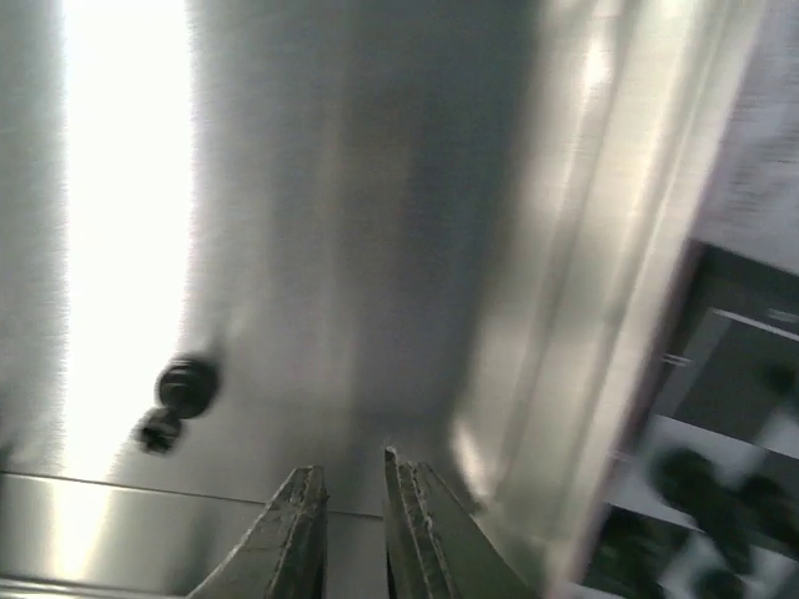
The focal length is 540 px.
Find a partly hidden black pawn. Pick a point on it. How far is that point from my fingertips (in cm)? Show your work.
Where the fingertips would meet: at (366, 494), depth ~ 9.5 cm
Partly hidden black pawn: at (689, 487), depth ~ 15.1 cm
Ahead = object depth - fingertip depth = 15.1 - 9.5 = 5.6 cm
Right of the fingertips ~ 9.3 cm
Down from the fingertips ~ 1.8 cm
Total distance = sqrt(ahead**2 + right**2 + down**2) = sqrt(5.6**2 + 9.3**2 + 1.8**2) = 11.0 cm
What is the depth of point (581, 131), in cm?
13.6
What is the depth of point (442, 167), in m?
0.14
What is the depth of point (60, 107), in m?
0.14
